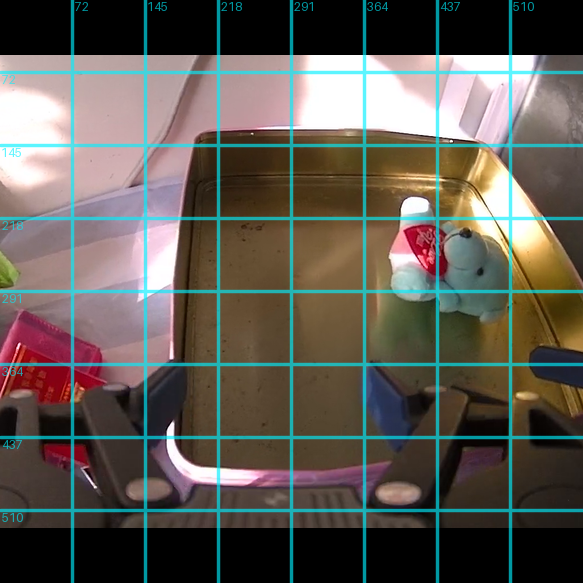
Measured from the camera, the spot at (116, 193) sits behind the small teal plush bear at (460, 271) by 10.0 cm.
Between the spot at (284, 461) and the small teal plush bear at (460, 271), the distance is 18.7 cm.
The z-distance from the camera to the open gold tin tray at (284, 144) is 39.0 cm.
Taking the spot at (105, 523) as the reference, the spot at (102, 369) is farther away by 23.0 cm.
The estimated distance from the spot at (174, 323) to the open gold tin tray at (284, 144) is 23.0 cm.
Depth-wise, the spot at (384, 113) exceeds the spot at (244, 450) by 23.9 cm.
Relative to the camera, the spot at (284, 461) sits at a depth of 25.6 cm.
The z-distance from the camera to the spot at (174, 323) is 23.6 cm.
